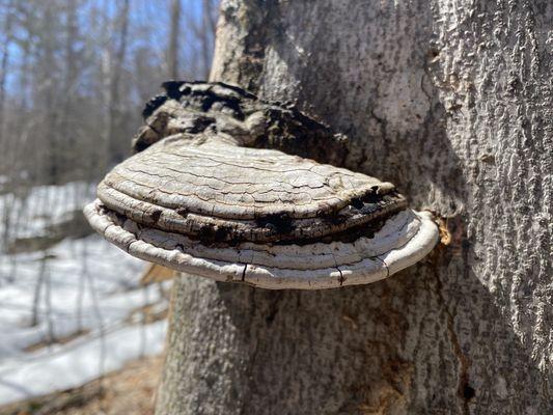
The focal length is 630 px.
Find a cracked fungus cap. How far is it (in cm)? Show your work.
Position in the image: (256, 217)
Endpoints: (98, 192), (437, 239)
Size in pixels = sqrt((437 - 98)^2 + (239 - 192)^2) = 342 px
Actual size ≈ 18.5 cm
Depth = focal length * actual size / size in pixels = 630 * 18.5 / 342 = 34.1 cm
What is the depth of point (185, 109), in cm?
42.7
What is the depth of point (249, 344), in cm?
44.0
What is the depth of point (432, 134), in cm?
39.6
